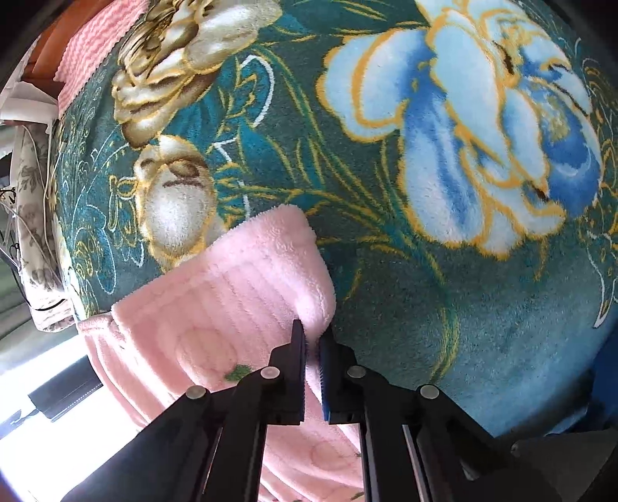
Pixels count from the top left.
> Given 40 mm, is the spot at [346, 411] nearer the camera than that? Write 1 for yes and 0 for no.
0
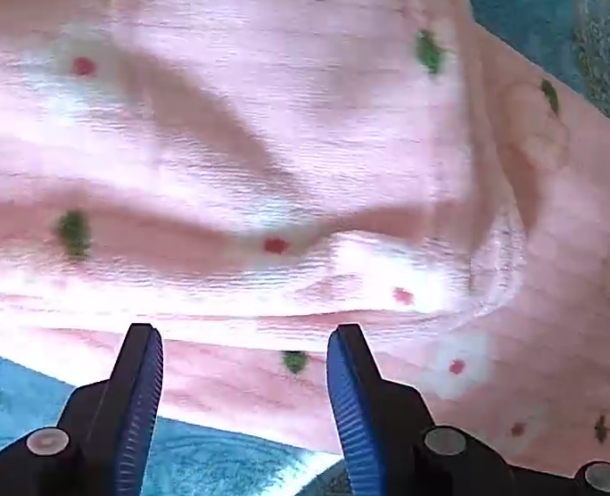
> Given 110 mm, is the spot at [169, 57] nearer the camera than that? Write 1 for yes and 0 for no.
0
